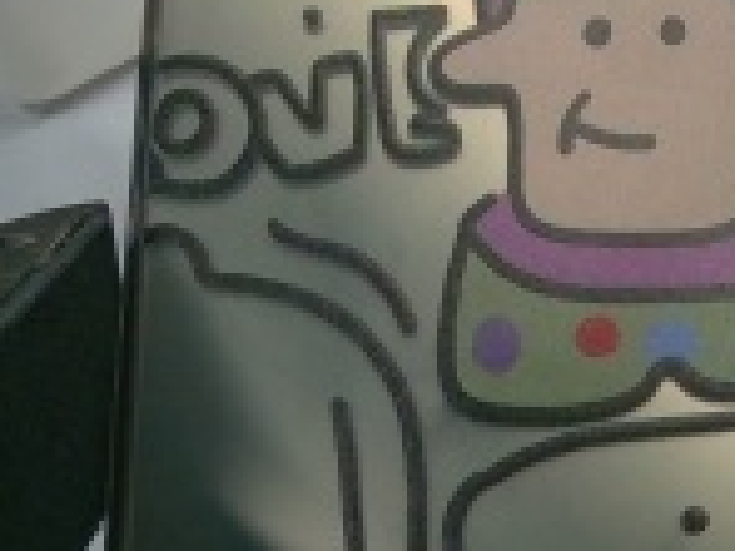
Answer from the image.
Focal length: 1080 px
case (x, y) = (x=613, y=434)
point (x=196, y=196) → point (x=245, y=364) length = 1.5 cm
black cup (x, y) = black cup not found
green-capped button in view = no
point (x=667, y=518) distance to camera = 7.7 cm
